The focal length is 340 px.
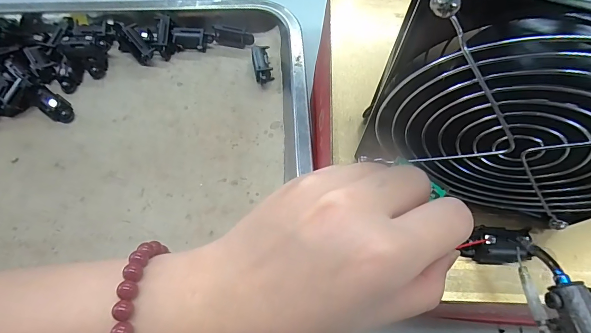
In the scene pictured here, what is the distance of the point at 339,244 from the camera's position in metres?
0.121

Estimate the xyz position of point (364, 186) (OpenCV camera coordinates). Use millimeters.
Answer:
(26, 8, 133)

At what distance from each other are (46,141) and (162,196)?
0.106 meters

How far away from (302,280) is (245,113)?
0.611 ft

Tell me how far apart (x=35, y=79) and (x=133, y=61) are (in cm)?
7.3

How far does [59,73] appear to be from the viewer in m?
0.283

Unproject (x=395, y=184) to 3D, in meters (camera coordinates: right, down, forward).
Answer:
(0.040, 0.007, 0.139)

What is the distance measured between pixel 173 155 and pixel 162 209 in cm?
4.3

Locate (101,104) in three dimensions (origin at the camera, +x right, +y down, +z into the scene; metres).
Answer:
(-0.160, -0.051, 0.285)

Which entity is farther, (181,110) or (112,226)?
(181,110)

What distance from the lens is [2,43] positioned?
287mm

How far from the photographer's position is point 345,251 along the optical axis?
0.394 ft

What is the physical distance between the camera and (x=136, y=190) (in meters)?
0.254

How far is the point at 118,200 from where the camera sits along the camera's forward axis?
250 mm

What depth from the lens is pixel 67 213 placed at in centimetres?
24.5

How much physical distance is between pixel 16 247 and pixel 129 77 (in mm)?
152

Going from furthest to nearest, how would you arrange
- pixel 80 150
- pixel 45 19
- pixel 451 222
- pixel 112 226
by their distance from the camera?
pixel 45 19 > pixel 80 150 > pixel 112 226 > pixel 451 222

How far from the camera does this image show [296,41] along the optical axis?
11.60 inches

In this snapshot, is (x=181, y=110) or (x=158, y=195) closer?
(x=158, y=195)

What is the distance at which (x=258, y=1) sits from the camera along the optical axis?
0.314 m

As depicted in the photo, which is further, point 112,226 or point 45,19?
point 45,19

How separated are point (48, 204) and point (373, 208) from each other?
23.7cm

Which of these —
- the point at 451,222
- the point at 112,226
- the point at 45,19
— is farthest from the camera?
the point at 45,19
